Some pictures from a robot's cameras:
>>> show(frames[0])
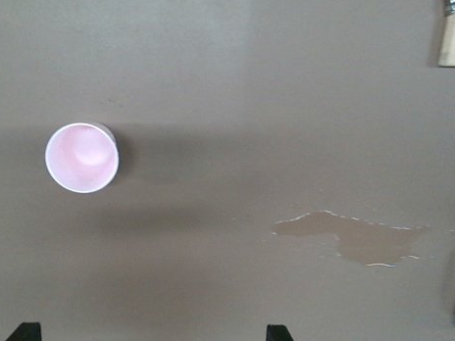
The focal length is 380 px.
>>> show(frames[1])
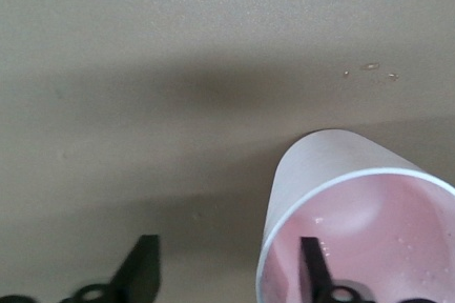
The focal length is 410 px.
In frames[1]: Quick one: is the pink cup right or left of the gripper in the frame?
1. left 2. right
2

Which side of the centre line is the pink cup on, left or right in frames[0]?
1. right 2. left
2

